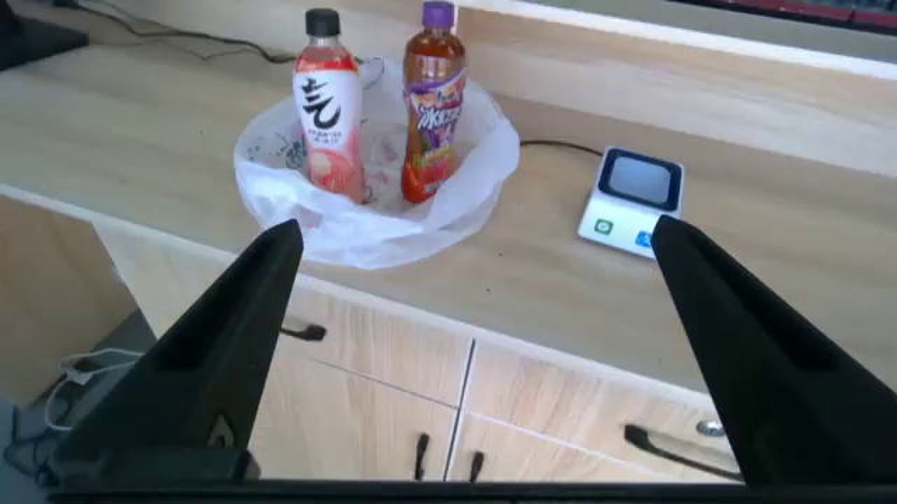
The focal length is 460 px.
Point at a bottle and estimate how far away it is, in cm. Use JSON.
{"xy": [435, 49], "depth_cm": 41.9}
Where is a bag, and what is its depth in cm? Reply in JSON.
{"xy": [384, 233], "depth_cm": 41.9}
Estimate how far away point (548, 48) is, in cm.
70.4
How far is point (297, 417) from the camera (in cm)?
73.3
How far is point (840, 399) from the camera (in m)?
0.071
